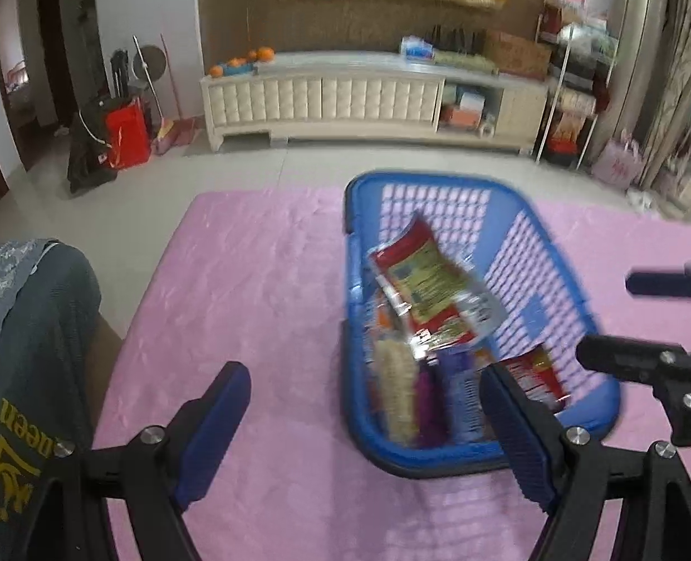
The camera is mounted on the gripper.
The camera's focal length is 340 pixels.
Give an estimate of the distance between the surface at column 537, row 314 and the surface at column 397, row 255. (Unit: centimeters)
about 14.5 cm
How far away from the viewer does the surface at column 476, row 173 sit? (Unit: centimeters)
about 149.4 cm
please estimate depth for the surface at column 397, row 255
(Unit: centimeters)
about 32.9 cm
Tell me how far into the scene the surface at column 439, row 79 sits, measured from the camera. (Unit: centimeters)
about 134.5 cm
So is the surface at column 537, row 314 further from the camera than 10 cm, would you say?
yep
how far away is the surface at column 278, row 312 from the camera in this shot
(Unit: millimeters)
about 361 mm
